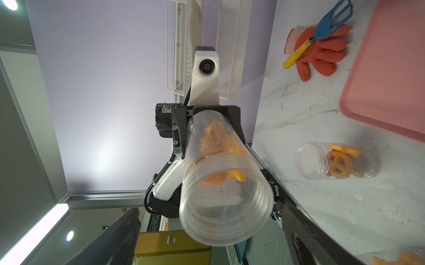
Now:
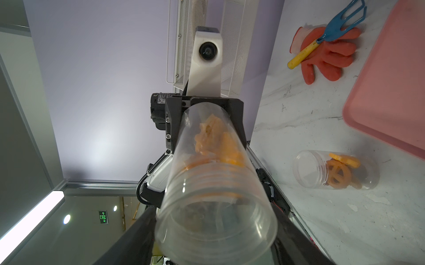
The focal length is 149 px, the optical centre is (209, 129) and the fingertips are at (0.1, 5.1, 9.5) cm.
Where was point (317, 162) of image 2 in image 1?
[318, 154]
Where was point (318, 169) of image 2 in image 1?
[320, 161]
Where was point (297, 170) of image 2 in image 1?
[300, 163]
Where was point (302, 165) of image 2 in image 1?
[304, 158]
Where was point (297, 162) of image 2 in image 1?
[299, 155]
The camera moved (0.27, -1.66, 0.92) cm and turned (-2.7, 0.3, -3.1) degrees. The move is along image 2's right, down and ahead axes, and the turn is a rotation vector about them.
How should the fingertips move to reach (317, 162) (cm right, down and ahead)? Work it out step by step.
Same point in image 1: (318, 154)
Lens distortion: small, but non-square pixels can throw off triangulation
Estimated depth ≈ 24.8 cm
Right of the camera ≈ 17.9 cm
Down from the camera ≈ 5.2 cm
Offset = (right, down, depth) − fingertips = (17.9, 5.2, 24.8) − (0.1, 5.1, 9.5) = (17.8, 0.1, 15.3) cm
If I closed now, would that point be between the fingertips? no
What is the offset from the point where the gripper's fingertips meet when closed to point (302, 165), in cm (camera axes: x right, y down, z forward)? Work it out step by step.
Same point in image 1: (304, 158)
Lens distortion: small
With the camera's turn undone = (304, 158) rotated by (2.7, -0.3, 3.1) degrees = (301, 156)
Shift in y = 156 − 165 = -9 px, too small to triangulate
Estimated depth ≈ 28.0 cm
Right of the camera ≈ 17.3 cm
Down from the camera ≈ 6.3 cm
Offset = (right, down, depth) − fingertips = (17.3, 6.3, 28.0) − (0.1, 5.1, 9.5) = (17.2, 1.2, 18.5) cm
If I closed now, would that point be between the fingertips? no
